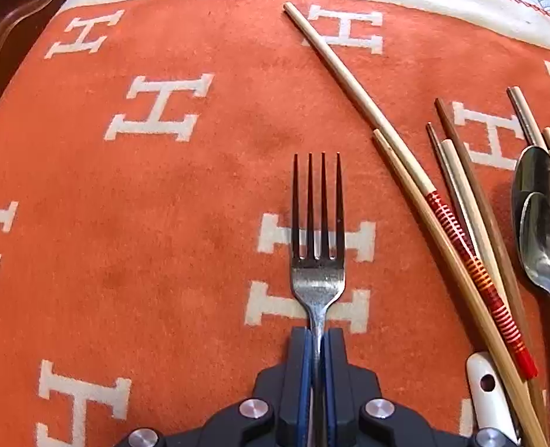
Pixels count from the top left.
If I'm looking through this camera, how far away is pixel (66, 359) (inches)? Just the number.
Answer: 5.0
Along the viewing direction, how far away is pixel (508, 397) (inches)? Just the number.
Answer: 4.4
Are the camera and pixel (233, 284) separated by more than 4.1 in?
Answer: yes
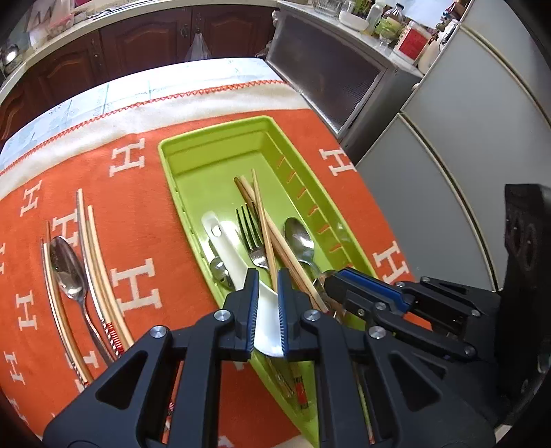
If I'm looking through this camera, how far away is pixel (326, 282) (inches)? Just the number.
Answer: 5.7
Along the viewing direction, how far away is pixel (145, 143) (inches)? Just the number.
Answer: 8.4
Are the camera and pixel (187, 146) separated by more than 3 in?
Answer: yes
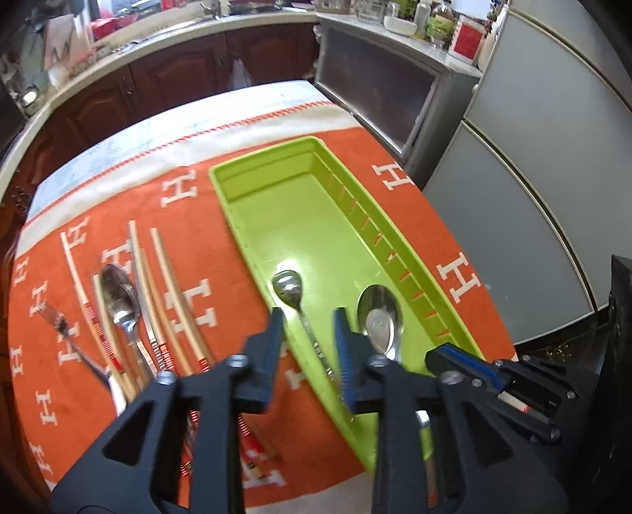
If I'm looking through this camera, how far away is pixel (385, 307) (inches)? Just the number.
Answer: 7.7
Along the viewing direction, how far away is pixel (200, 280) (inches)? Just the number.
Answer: 8.2
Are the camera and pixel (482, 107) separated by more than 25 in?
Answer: no
